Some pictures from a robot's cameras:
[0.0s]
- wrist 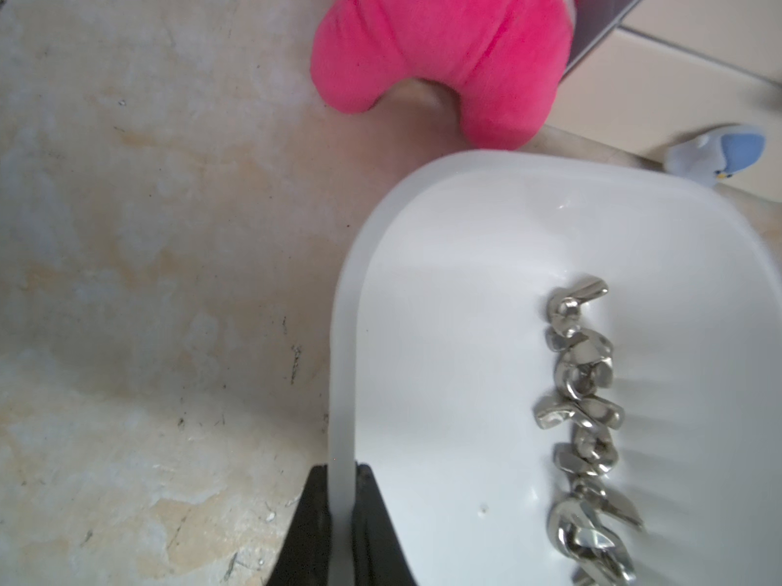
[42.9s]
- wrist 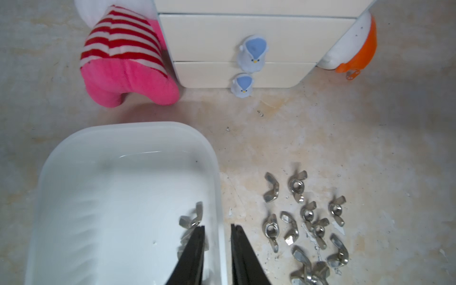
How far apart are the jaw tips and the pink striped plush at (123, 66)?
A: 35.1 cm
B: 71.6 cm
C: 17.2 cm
C
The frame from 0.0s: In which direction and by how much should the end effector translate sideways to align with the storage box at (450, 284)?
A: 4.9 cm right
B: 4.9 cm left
A
